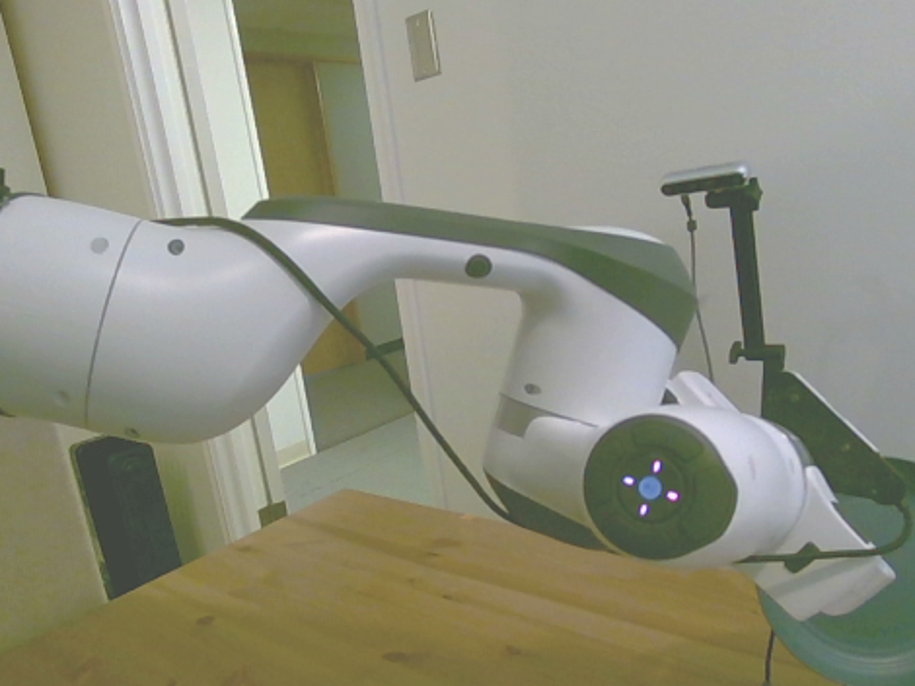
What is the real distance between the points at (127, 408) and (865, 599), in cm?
43.5
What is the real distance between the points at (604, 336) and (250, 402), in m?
0.190
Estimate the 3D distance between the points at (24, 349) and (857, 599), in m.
0.474
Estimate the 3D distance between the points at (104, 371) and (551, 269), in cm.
22.9
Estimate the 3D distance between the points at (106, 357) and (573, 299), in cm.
23.6
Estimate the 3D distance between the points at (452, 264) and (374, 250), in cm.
4.2
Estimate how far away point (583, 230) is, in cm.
42.0
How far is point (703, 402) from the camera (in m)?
0.519
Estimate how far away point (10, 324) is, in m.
0.323
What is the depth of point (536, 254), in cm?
40.9
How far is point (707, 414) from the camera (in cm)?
37.1
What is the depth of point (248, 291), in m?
0.357
